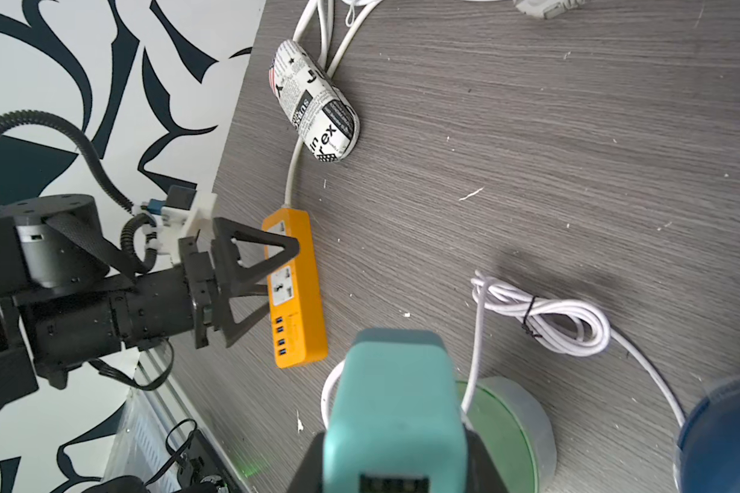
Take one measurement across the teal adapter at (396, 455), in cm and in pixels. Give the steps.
Actual span ≈ 2.6 cm
Edge pixels: (323, 453), (467, 457)
Span in the image = √((467 - 323)² + (457 - 453)²) = 144 px
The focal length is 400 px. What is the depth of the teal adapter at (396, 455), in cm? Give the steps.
Distance = focal length × actual span / span in the image = 400 × 2.6 / 144 = 7.2 cm
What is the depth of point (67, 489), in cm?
65.5
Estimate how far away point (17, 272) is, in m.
0.281
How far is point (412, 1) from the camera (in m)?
0.422
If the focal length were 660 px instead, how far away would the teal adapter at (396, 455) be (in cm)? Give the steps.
Distance = focal length × actual span / span in the image = 660 × 2.6 / 144 = 11.9 cm
